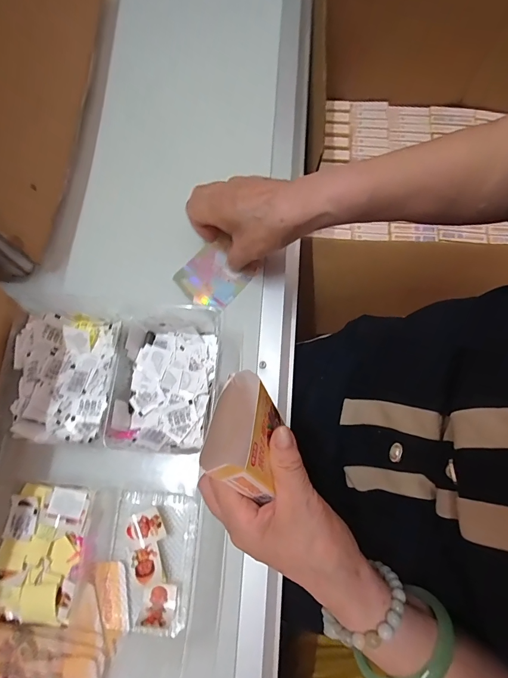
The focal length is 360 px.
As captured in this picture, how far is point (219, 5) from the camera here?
1.960 feet

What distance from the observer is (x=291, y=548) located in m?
0.22

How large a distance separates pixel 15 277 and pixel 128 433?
0.22m

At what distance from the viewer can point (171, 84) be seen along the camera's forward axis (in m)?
0.61

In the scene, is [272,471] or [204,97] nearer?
[272,471]

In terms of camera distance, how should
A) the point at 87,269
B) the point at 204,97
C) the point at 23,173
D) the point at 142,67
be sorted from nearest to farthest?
the point at 23,173 < the point at 87,269 < the point at 142,67 < the point at 204,97

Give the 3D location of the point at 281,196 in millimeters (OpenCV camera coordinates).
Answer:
(24, -124, 330)

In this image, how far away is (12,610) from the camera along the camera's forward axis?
0.29m

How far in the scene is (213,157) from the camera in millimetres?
671

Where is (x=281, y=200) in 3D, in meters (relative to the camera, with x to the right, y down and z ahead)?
(0.024, -0.120, 0.328)

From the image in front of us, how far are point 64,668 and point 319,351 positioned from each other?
1.421 feet

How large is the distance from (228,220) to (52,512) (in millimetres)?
322

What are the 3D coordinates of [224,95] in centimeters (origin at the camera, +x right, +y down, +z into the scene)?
(-5.2, -41.2, 65.5)

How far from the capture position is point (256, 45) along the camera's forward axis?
2.083 feet

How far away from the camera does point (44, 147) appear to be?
1.319ft

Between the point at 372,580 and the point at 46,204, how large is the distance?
46.8 centimetres

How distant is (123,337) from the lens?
1.156ft

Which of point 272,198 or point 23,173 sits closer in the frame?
point 272,198

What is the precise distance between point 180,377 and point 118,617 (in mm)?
228

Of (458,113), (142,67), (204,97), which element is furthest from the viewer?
(458,113)

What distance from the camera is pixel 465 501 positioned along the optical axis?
0.22 m

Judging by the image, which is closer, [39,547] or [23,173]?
[39,547]

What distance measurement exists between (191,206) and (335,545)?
326mm
